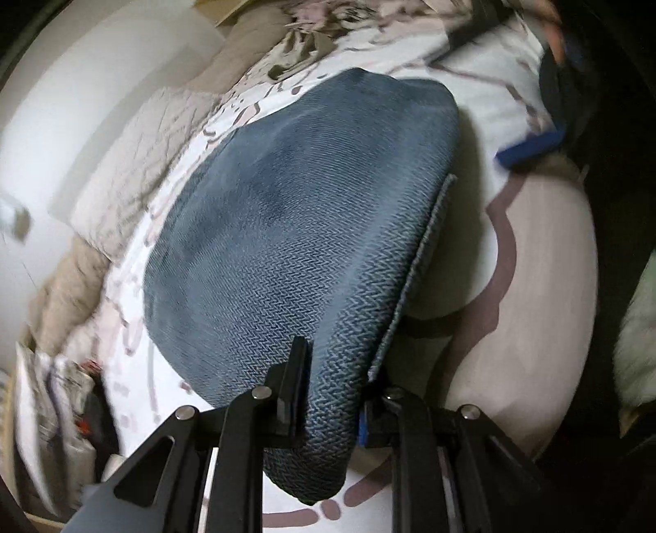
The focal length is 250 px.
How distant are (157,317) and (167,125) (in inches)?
29.74

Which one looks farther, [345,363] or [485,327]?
[485,327]

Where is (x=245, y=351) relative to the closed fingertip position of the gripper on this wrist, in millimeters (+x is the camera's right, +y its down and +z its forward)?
(-46, 7, 5)

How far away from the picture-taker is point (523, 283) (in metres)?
0.110

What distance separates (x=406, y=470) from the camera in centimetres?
4.5

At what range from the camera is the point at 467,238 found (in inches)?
5.23

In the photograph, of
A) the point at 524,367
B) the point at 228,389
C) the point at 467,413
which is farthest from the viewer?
the point at 228,389

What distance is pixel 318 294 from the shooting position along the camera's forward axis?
125 mm

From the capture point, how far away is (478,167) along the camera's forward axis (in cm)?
14.4

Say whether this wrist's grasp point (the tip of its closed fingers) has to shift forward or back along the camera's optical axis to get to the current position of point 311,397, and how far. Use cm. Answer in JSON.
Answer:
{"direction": "back", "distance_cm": 5.0}

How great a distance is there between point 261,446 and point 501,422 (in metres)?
0.117

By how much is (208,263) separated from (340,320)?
0.467 ft

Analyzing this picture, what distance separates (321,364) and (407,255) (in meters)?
0.054

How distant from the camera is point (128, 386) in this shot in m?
0.285

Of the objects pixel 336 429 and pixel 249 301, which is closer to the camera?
pixel 336 429

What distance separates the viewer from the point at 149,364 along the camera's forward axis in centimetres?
26.3

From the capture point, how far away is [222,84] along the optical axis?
0.697 metres

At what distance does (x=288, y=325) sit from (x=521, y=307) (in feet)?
0.425

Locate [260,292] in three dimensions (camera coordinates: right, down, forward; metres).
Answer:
(-0.038, 0.008, 0.145)

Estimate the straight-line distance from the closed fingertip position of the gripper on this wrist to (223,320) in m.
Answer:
0.071

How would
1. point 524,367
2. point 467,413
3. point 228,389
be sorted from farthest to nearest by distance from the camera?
1. point 228,389
2. point 524,367
3. point 467,413

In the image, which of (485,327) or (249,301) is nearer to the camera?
(485,327)

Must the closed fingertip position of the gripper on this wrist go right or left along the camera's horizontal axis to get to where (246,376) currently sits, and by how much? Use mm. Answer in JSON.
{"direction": "left", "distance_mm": 43}

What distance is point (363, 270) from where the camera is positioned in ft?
0.328

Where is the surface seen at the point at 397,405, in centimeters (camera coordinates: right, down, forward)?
(2.4, 4.1, 7.2)

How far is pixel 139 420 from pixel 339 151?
0.399 m

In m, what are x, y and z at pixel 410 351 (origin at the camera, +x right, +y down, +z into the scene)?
(0.046, 0.039, 0.125)
